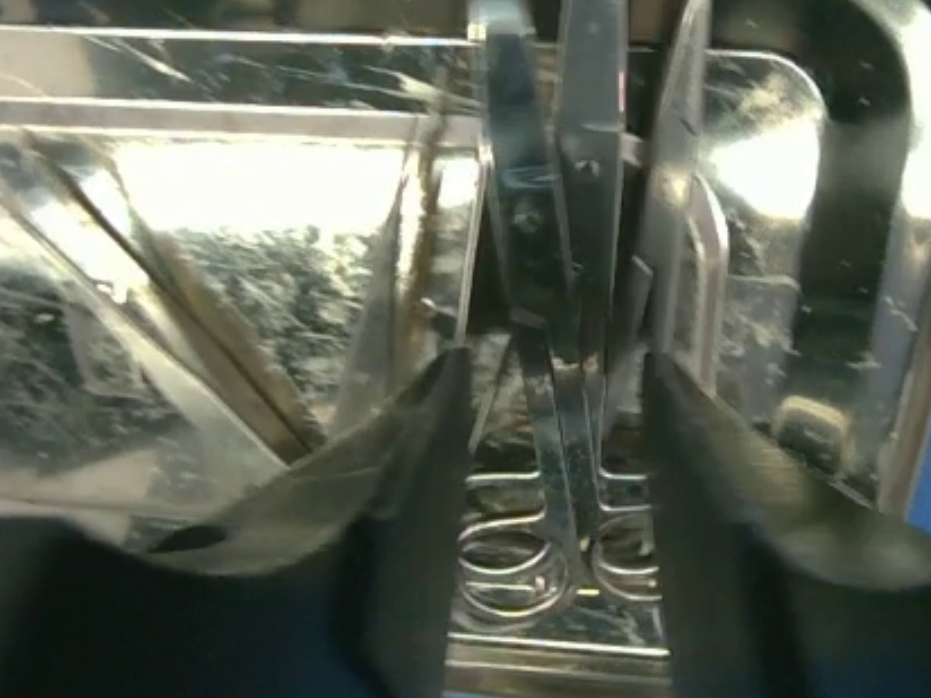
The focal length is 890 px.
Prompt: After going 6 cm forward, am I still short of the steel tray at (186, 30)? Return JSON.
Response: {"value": false}

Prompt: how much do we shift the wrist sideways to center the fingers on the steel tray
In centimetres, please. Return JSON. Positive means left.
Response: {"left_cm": 5.9}

